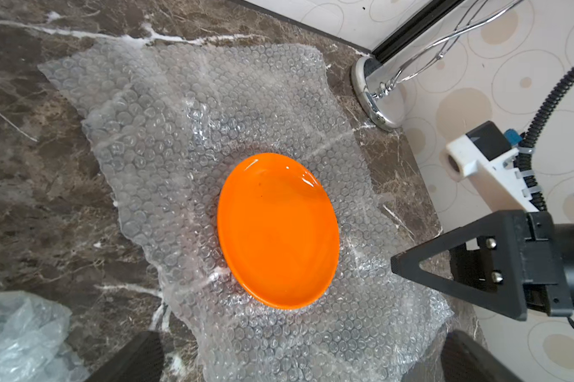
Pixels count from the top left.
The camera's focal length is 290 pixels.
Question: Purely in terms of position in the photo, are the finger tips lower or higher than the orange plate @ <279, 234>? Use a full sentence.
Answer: The finger tips are lower in the photo.

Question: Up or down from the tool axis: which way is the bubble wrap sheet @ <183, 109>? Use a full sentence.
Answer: In the gripper's own frame, pointing straight at the bubble wrap sheet @ <183, 109> requires the gripper to move up.

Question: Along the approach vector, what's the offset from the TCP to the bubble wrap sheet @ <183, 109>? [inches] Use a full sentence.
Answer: The gripper's remaining advance to be level with the bubble wrap sheet @ <183, 109> is 8.7 in.

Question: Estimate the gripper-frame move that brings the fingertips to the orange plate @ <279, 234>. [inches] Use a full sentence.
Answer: The TCP reaches the orange plate @ <279, 234> after a tool-frame translation of 0.9 in to the left, 3.7 in down and 7.5 in forward.

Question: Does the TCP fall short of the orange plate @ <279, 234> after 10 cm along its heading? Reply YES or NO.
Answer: YES

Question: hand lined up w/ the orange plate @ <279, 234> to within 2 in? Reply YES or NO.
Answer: NO

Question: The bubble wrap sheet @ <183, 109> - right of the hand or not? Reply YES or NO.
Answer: NO

